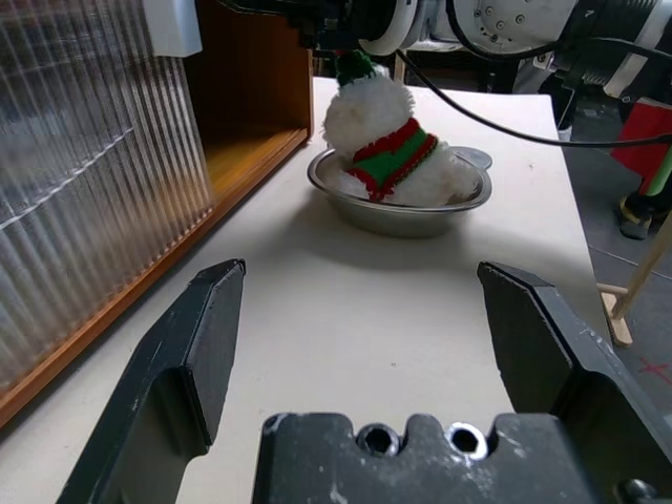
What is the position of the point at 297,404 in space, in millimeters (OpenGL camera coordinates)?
(-21, -81, -218)

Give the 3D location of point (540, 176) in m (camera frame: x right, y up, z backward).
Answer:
(0.207, 0.078, -0.419)

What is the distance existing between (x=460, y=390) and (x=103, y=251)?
0.715 ft

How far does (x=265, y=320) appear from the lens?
264 mm

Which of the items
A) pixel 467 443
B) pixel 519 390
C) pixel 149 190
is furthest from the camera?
pixel 149 190

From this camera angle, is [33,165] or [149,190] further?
[149,190]

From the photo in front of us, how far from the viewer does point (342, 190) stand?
1.115ft

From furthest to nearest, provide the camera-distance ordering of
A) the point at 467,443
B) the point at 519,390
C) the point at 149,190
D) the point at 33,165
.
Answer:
1. the point at 149,190
2. the point at 33,165
3. the point at 519,390
4. the point at 467,443

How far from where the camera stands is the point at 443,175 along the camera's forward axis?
1.106 ft

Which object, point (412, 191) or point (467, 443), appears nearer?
point (467, 443)

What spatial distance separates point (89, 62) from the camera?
0.21 meters

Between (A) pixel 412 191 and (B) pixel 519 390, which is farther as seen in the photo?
(A) pixel 412 191

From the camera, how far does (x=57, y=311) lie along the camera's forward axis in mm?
218

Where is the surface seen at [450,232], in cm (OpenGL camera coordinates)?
(9.5, 1.7, -34.5)

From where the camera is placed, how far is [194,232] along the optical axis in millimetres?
315

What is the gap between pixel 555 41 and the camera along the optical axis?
10.06 inches

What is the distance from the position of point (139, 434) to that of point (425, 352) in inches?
8.06

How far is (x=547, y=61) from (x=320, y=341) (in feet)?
0.77

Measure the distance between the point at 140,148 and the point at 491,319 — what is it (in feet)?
0.75

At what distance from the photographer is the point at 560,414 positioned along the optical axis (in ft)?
0.24

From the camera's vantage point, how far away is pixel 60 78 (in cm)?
19.5

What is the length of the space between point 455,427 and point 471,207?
26.8cm
